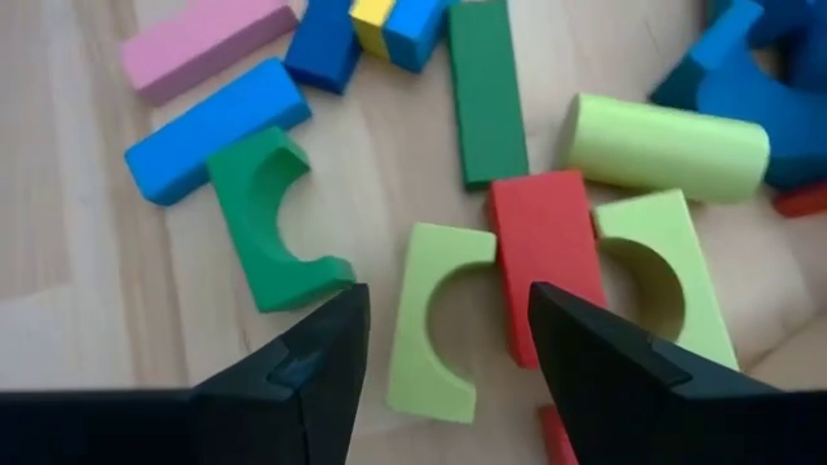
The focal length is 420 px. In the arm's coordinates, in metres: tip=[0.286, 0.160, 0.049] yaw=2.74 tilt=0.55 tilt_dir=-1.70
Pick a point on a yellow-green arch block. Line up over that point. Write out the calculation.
Yellow-green arch block: pixel (429, 393)
Going straight down, the gripper lands at: (462, 304)
Error right in the image ≈ -0.009 m
Error up in the image ≈ -0.028 m
Image right, in the arm's axes = (cos(yaw), sin(yaw)) = (cos(2.74), sin(2.74)) = (-0.920, 0.391)
Image up, in the arm's axes = (-sin(yaw), cos(yaw)) = (-0.391, -0.920)
Move = error right · image right + error up · image up = -0.009 · (-0.920, 0.391) + (-0.028) · (-0.391, -0.920) = (0.019, 0.022) m
New position = tip + move = (0.286, 0.160) + (0.019, 0.022) = (0.305, 0.182) m
Distance to move = √(0.019² + 0.022²) = 0.029 m
Lined up already (within 0.02 m)? 0.029 ≥ 0.02, so no
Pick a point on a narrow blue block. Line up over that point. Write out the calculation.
Narrow blue block: pixel (260, 101)
Going straight down, the gripper lands at: (462, 304)
Error right in the image ≈ -0.079 m
Error up in the image ≈ 0.081 m
Image right, in the arm's axes = (cos(yaw), sin(yaw)) = (cos(2.74), sin(2.74)) = (-0.920, 0.391)
Image up, in the arm's axes = (-sin(yaw), cos(yaw)) = (-0.391, -0.920)
Move = error right · image right + error up · image up = -0.079 · (-0.920, 0.391) + 0.081 · (-0.391, -0.920) = (0.041, -0.105) m
New position = tip + move = (0.286, 0.160) + (0.041, -0.105) = (0.327, 0.055) m
Distance to move = √(0.041² + (-0.105)²) = 0.113 m
Lined up already (within 0.02 m)? 0.113 ≥ 0.02, so no
